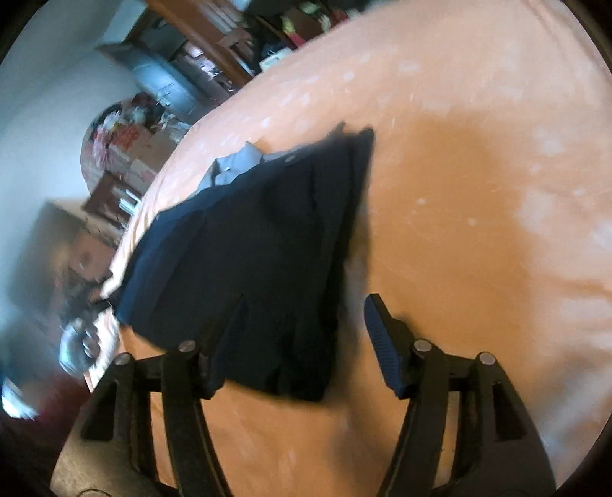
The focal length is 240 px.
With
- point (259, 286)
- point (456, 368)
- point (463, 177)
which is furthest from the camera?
point (259, 286)

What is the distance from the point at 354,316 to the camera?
14.6 cm

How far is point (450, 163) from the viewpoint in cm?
14.4

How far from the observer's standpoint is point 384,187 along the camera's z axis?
0.567 feet

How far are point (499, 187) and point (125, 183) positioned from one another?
2187 millimetres

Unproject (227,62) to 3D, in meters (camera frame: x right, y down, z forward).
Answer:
(-0.637, -1.609, 1.457)

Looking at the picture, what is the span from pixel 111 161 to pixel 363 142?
2.04 meters

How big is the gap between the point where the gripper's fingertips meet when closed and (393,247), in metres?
0.07

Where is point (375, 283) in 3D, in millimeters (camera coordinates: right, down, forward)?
(48, 22, 145)

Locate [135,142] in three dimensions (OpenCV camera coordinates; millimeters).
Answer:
(-1389, -900, 1454)

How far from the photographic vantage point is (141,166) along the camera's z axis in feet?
4.83

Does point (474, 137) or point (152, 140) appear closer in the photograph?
point (474, 137)

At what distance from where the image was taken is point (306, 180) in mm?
224

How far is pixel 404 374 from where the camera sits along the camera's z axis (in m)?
0.07

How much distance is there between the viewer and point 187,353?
0.07 m

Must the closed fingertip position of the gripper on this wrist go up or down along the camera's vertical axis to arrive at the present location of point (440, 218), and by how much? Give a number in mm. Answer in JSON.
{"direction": "up", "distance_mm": 57}

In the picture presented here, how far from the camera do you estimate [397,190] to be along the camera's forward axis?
0.16 m

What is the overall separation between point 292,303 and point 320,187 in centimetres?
10.5

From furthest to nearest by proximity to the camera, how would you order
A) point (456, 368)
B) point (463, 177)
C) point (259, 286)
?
point (259, 286) > point (463, 177) > point (456, 368)

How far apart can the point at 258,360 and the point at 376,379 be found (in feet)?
0.26

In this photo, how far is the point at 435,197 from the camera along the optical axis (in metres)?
0.14

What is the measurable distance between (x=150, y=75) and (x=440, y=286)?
10.054ft

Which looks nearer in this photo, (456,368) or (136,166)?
(456,368)

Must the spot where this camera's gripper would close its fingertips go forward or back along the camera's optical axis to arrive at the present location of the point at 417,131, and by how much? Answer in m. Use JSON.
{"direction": "forward", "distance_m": 0.047}

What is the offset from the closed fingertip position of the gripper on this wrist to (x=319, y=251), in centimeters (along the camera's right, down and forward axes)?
(1.2, -3.6, 4.6)

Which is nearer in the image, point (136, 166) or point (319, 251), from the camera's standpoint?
point (319, 251)

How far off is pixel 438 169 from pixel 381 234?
0.07 metres
